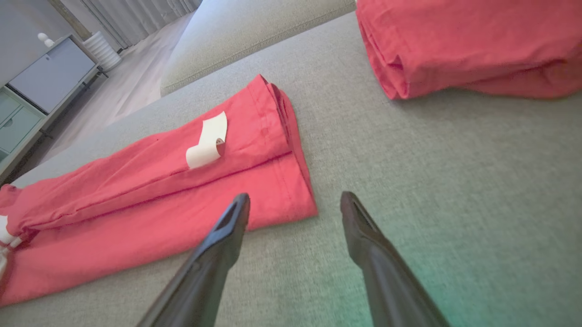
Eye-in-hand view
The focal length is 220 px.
Let me know the depth of the spot at pixel column 221, row 233. Give it in centimeters. Answer in JSON.
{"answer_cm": 8.0}
Which one's nearer, the spot at pixel column 452, row 58 or the spot at pixel column 341, row 86? Answer in JSON.
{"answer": "spot at pixel column 452, row 58"}
Is the spot at pixel column 122, row 18 farther from the camera than the spot at pixel column 439, row 118? Answer in JSON.
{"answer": true}
Tell me the distance between the camera and the spot at pixel column 465, row 221. Give it in centimeters. Answer in JSON.
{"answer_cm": 11.0}
What distance is the spot at pixel column 500, row 30 from the camera at? Give it in centimeters. Answer in JSON.
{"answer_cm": 12.6}
